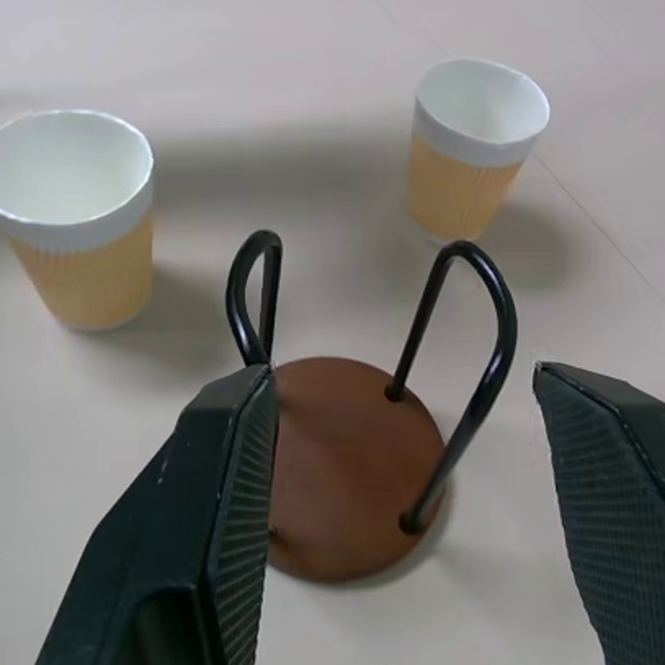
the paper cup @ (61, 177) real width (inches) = 2.6
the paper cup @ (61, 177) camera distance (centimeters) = 29.9
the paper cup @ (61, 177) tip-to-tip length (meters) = 0.102
